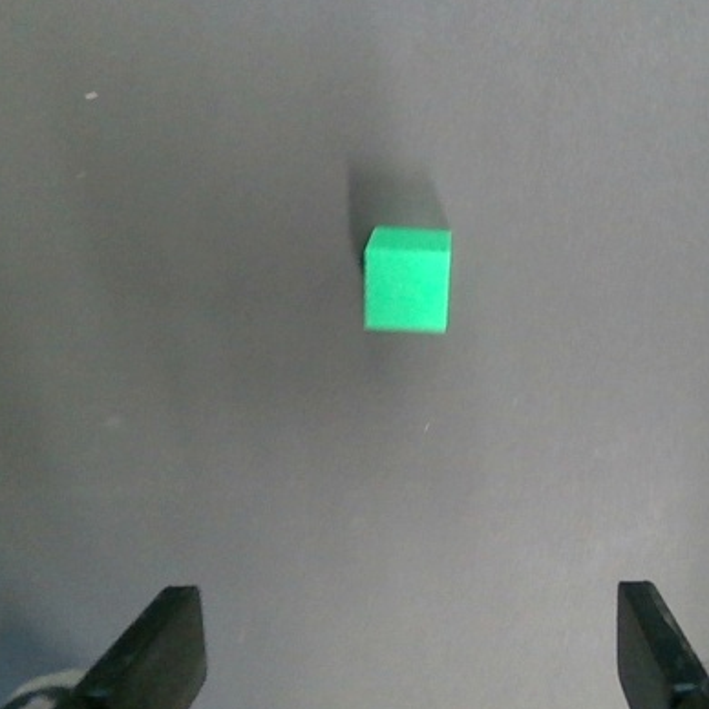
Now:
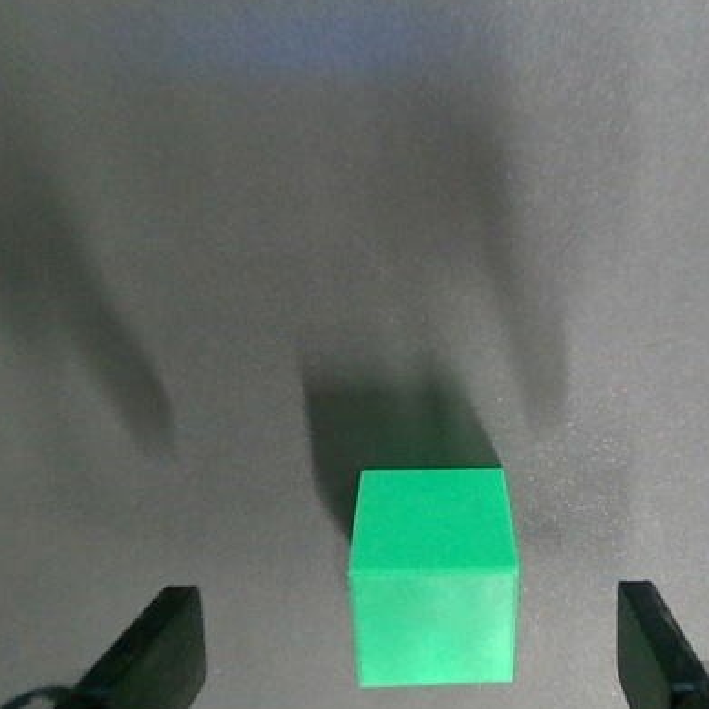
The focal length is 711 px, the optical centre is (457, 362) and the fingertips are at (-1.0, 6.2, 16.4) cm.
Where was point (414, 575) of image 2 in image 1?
[397, 254]
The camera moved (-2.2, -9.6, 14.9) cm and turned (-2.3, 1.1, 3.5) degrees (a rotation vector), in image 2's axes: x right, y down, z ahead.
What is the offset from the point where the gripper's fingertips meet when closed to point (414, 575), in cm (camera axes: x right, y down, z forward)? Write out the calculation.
Same point in image 1: (397, 254)
Lens distortion: small
With the camera's turn undone = (397, 254) rotated by (2.3, -1.1, -3.5) degrees = (375, 229)
Shift in y = 229 − 575 = -346 px
Pixels from centre = 229 − 362 = -133 px
Depth = (focal length × move down − pixels from centre × move ahead) ÷ shift = (711 × (-9.6) − (-133) × 14.9) ÷ (-346) = (-6825.6 − (-1981.7)) ÷ (-346) = -4843.9 ÷ (-346) = 14.0 cm
Right of the camera = (x − centre x) × depth ÷ focal length = (414 − 457) × 14.0 ÷ 711 = -0.8 cm
Down from the camera = (y − centre y) × depth ÷ focal length = (575 − 362) × 14.0 ÷ 711 = 4.2 cm
From the fingertips = (right, down, depth) − fingertips = (-0.8, 4.2, 14.0) − (-1.0, 6.2, 16.4) = (0.2, -2.0, -2.4) cm
Would the fingertips close on that exact spot? no
